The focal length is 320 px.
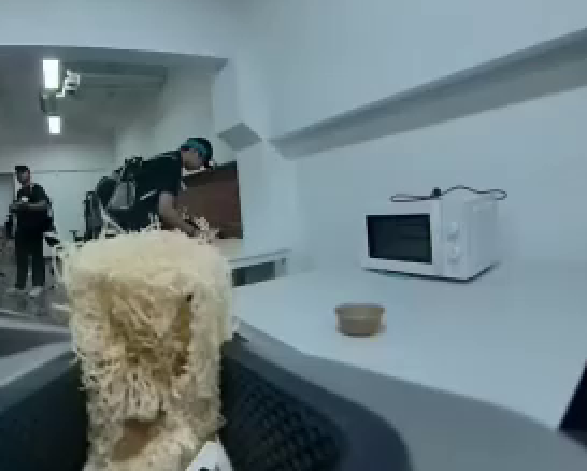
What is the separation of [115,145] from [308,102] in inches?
163.84

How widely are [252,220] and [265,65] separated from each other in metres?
1.13

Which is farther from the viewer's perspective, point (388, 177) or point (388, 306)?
point (388, 177)

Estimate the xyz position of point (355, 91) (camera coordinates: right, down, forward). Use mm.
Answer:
(352, -714, 1652)

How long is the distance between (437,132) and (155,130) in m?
3.77

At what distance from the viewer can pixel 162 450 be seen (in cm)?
9.1

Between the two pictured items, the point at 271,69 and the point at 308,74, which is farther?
the point at 271,69

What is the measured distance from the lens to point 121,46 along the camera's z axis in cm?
159.9

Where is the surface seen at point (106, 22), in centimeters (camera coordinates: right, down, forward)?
(-107.3, -135.0, 152.1)

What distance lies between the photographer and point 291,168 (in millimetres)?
2342

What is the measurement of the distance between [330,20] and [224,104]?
3.171 feet

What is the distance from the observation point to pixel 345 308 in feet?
2.63

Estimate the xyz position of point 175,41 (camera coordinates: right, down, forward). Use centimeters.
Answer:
(-70.5, -129.9, 183.5)

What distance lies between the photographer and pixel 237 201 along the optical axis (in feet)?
9.87

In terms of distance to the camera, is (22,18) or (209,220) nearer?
(22,18)

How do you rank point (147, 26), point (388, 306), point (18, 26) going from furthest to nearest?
point (147, 26), point (18, 26), point (388, 306)

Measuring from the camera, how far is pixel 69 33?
138.0cm

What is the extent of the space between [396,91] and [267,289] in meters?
1.06

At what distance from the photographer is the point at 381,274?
1302mm

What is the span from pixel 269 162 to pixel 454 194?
1320mm

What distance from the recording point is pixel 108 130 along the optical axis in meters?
4.61

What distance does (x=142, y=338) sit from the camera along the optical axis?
0.293 feet

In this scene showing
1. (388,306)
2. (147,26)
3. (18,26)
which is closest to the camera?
(388,306)
